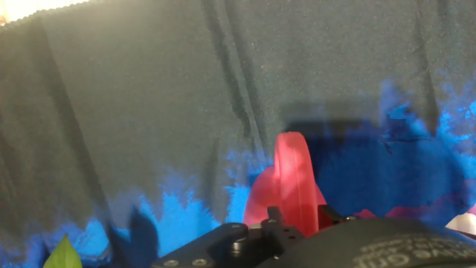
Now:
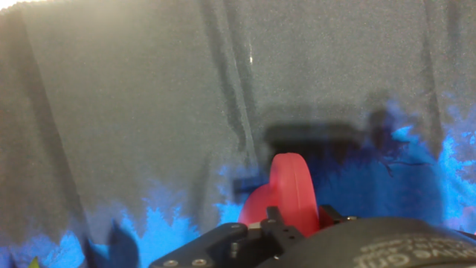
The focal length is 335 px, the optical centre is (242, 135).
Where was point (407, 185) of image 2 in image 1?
[406, 161]
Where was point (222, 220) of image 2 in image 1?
[233, 202]
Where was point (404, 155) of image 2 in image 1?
[401, 133]
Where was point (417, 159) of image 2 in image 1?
[415, 136]
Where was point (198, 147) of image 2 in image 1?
[207, 134]
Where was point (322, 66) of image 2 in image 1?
[318, 52]
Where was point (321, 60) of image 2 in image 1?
[317, 46]
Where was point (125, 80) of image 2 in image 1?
[137, 76]
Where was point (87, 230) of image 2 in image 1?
[110, 216]
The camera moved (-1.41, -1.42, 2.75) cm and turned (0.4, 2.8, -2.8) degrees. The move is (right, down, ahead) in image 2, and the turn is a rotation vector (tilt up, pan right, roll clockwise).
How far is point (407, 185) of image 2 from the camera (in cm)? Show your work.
Match in image 1: (406, 161)
Lens distortion: small
Corrected for the turn = (406, 161) rotated by (-0.4, -2.8, 2.8) degrees = (385, 170)
Disparity in x = 385 - 407 = -22 px
Pixels from centre = 385 - 242 = 143 px
Depth = (focal length · move right - pixels from centre · move ahead) / disparity = (335 · (-1.41) - 143 · 2.75) / (-22) = (-472.35 - 393.25) / (-22) = -865.6 / (-22) = 39.3 cm
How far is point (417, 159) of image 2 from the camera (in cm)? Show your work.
Match in image 1: (415, 136)
Lens distortion: small
Corrected for the turn = (415, 136) rotated by (-0.4, -2.8, 2.8) degrees = (394, 146)
Disparity in x = 394 - 417 = -23 px
Pixels from centre = 394 - 242 = 152 px
Depth = (focal length · move right - pixels from centre · move ahead) / disparity = (335 · (-1.41) - 152 · 2.75) / (-23) = (-472.35 - 418) / (-23) = -890.35 / (-23) = 38.7 cm
